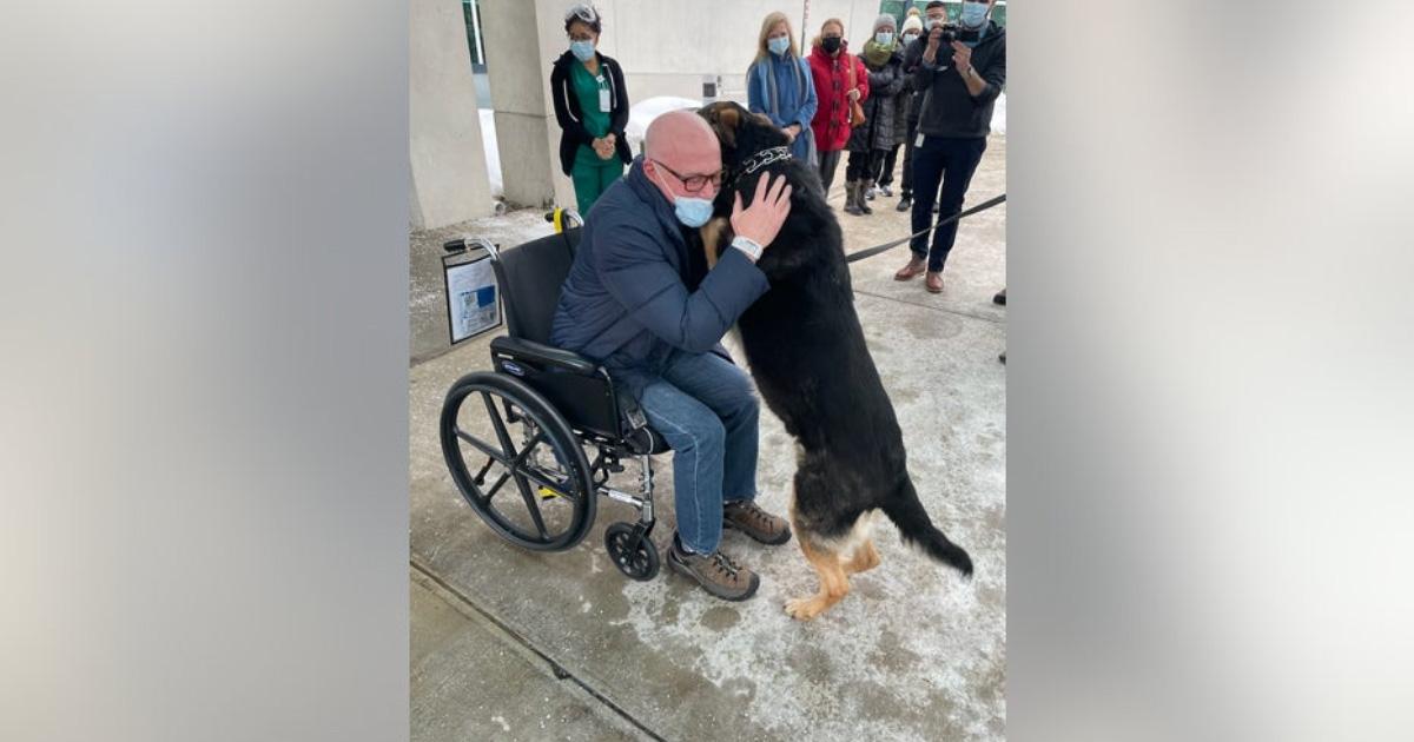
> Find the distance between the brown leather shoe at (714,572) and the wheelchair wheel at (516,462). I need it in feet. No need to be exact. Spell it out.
two feet
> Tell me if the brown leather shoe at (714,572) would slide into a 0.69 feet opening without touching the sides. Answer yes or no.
yes
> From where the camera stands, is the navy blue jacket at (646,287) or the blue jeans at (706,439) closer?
the navy blue jacket
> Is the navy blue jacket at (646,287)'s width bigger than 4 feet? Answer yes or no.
no
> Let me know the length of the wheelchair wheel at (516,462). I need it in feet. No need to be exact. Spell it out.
two feet
